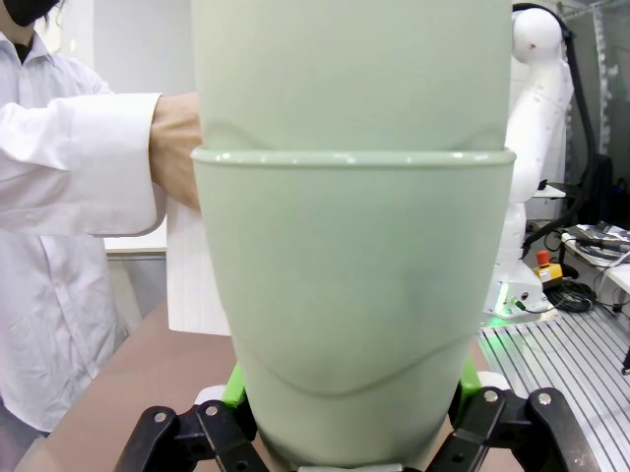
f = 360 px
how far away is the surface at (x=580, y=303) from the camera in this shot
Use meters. 0.772 meters.
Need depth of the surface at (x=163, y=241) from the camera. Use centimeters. 111.9 centimeters.
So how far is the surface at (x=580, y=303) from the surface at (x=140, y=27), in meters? 2.595 meters.
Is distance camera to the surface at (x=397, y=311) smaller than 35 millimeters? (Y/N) N.
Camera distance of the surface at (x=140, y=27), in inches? 70.2 inches.
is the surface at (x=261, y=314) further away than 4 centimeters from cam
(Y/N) Y.
